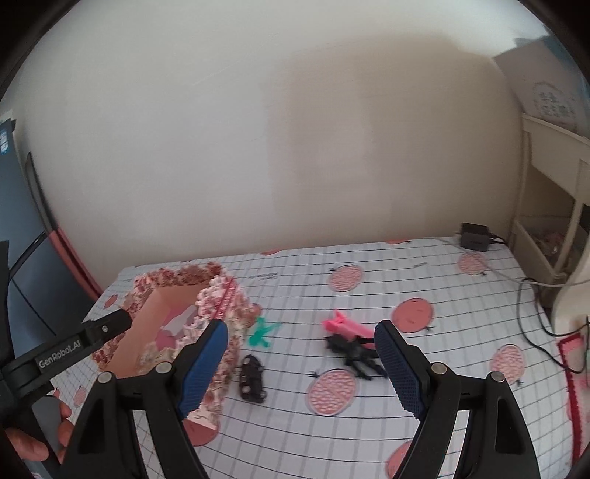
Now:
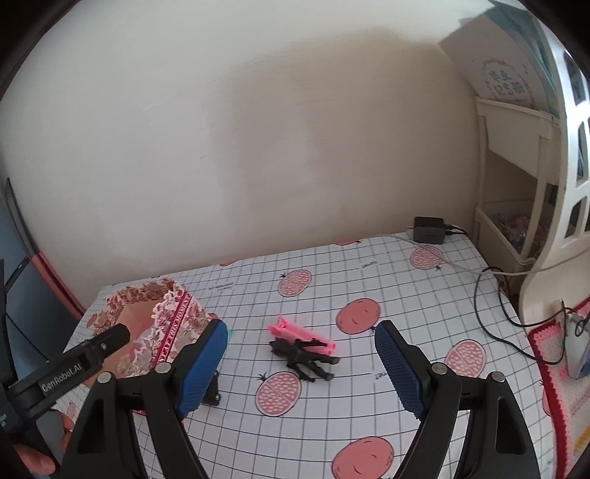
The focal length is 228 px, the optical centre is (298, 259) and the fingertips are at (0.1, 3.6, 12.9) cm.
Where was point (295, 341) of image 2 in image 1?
[354, 337]
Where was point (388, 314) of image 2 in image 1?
[440, 315]
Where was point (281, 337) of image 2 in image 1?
[338, 333]
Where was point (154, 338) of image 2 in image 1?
[198, 327]
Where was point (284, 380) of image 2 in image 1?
[339, 378]
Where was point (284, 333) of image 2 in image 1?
[341, 329]
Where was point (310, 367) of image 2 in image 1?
[369, 364]
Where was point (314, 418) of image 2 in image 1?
[371, 417]
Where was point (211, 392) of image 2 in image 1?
[256, 389]
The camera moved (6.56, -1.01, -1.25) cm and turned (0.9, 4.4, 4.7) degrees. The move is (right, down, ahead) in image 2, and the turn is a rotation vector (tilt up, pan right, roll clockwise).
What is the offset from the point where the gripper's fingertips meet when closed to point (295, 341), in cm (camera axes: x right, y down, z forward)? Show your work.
In image 1: (354, 337)
Lens distortion: too large to triangulate
Depth by eye ≈ 30.8 cm
Right of the camera ≈ -0.5 cm
Down from the camera ≈ 11.5 cm
From the fingertips = (right, down, depth) − fingertips = (-0.5, 11.5, 30.8) − (0.1, 3.6, 12.9) = (-0.6, 7.9, 17.9) cm
Between the fingers? no
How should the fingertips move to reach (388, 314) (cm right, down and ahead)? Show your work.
In image 1: (440, 315)
Lens distortion: too large to triangulate
Depth by eye ≈ 31.9 cm
Right of the camera ≈ 13.6 cm
Down from the camera ≈ 8.3 cm
From the fingertips = (right, down, depth) − fingertips = (13.6, 8.3, 31.9) − (0.1, 3.6, 12.9) = (13.5, 4.7, 19.0) cm
Between the fingers? no
